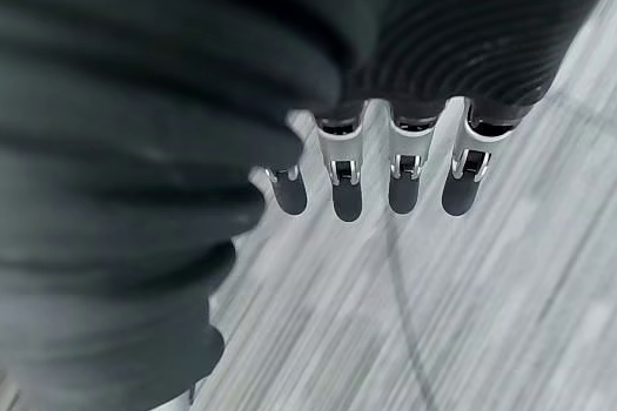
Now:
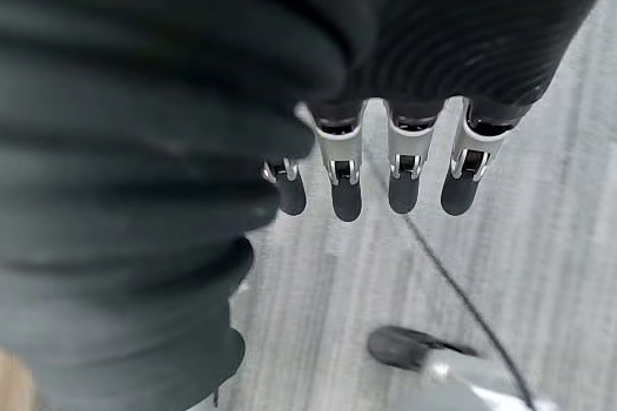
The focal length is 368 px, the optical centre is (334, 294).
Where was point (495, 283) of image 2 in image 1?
[451, 390]
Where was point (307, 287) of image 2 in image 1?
[273, 329]
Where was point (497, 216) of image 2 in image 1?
[474, 328]
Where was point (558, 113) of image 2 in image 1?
[561, 254]
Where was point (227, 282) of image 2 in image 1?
on the gripper
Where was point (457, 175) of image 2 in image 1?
on the gripper
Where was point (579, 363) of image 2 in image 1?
out of view
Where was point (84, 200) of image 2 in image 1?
on the gripper
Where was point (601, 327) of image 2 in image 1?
out of view
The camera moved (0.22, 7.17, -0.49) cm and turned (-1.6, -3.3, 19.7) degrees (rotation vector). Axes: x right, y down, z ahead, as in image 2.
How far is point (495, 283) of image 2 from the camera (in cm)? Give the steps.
Match in image 1: (451, 390)
Lens distortion: small
Corrected for the turn = (451, 390) rotated by (1.6, 3.3, -19.7) degrees = (498, 332)
Disparity in y = 332 − 283 = 49 px
Pixels from centre = 332 − 294 = 38 px
Depth = (focal length × move down − pixels from centre × move ahead) ÷ disparity = (368 × 7.17 − 38 × (-0.49)) ÷ 49 = (2638.56 − (-18.62)) ÷ 49 = 2657.18 ÷ 49 = 54.2 cm
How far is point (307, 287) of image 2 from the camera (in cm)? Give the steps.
Match in image 1: (273, 329)
Lens distortion: small
Corrected for the turn = (273, 329) rotated by (1.6, 3.3, -19.7) degrees = (308, 333)
Disparity in y = 333 − 287 = 46 px
Pixels from centre = 333 − 294 = 39 px
Depth = (focal length × move down − pixels from centre × move ahead) ÷ disparity = (368 × 7.17 − 39 × (-0.49)) ÷ 46 = (2638.56 − (-19.11)) ÷ 46 = 2657.67 ÷ 46 = 57.8 cm
